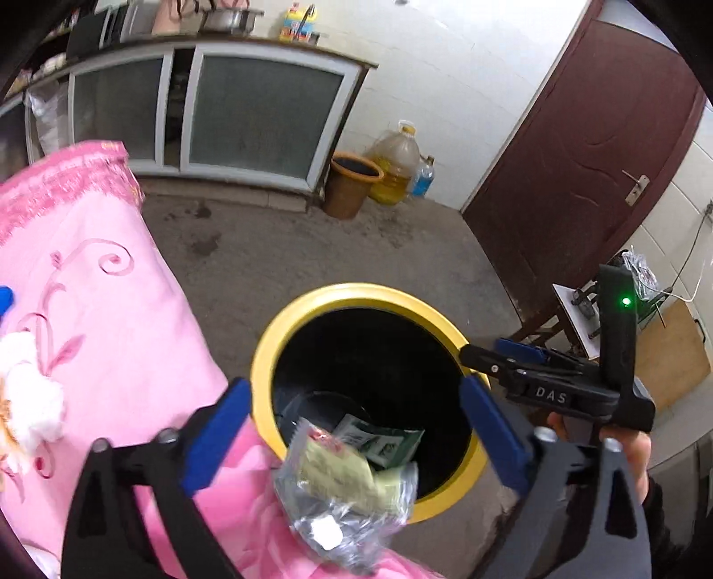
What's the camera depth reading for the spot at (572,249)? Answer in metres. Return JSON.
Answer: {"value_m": 1.06}
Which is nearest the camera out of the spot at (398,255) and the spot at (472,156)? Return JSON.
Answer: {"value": "spot at (398,255)"}
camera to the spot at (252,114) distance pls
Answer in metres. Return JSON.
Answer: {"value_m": 0.80}
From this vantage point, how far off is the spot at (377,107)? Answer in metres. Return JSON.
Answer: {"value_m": 1.29}
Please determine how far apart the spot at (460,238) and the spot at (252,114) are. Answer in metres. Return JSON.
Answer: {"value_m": 1.43}
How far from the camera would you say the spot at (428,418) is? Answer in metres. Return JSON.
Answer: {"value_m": 0.37}
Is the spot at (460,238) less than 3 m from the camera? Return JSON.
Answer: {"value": true}
